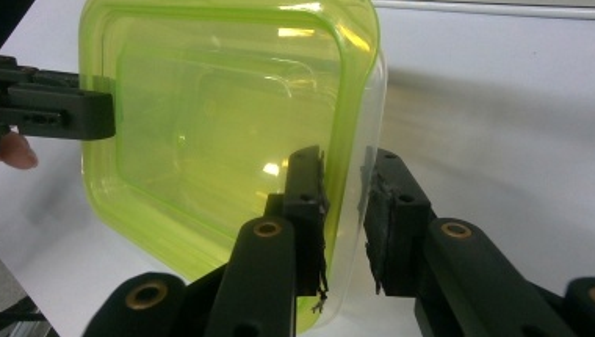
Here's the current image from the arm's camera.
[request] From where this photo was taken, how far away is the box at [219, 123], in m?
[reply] 0.168
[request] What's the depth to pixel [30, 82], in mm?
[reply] 166
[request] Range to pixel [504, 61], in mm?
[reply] 148
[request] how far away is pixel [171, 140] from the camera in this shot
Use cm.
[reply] 17.8
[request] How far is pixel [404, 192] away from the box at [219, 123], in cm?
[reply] 11.3
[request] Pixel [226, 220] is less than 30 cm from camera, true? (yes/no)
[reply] Yes.
